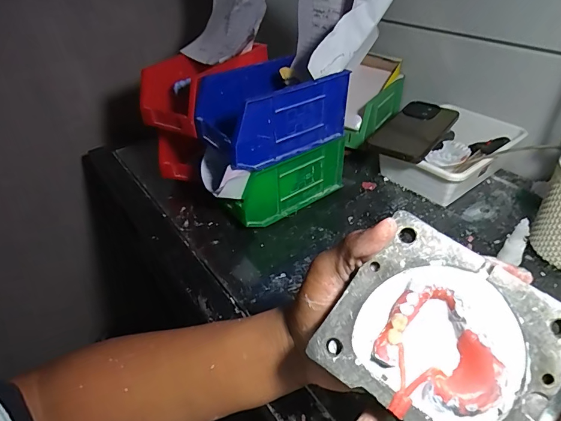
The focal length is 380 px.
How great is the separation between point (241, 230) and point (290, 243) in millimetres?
69

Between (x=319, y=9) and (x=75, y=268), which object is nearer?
(x=319, y=9)

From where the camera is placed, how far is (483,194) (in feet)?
1.716

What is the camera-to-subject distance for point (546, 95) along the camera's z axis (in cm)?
50.2

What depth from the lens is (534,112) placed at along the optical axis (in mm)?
521

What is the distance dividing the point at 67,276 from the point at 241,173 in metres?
0.686

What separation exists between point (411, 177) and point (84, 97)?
64.8cm

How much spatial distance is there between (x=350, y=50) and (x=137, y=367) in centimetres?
37.3

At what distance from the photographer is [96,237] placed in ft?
2.891

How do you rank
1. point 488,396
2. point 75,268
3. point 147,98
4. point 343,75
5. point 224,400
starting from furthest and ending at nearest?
point 75,268
point 147,98
point 343,75
point 224,400
point 488,396

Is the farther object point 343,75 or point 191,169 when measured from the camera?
point 191,169

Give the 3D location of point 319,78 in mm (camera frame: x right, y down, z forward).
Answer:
(43, -146, 418)

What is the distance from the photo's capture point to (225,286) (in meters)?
0.420

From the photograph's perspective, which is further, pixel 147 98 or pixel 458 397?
pixel 147 98

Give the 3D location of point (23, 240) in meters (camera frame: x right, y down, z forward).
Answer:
(-0.553, 0.065, 0.811)

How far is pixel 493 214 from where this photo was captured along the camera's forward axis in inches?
19.23

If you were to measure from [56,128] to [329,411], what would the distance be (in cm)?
76.2

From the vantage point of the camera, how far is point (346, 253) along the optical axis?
251mm

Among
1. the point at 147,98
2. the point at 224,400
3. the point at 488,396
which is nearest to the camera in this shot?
the point at 488,396

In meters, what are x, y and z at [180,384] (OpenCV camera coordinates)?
(-0.080, 0.139, 0.301)

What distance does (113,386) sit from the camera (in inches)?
12.03

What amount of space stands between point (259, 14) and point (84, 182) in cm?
51.7

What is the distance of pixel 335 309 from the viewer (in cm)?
25.0
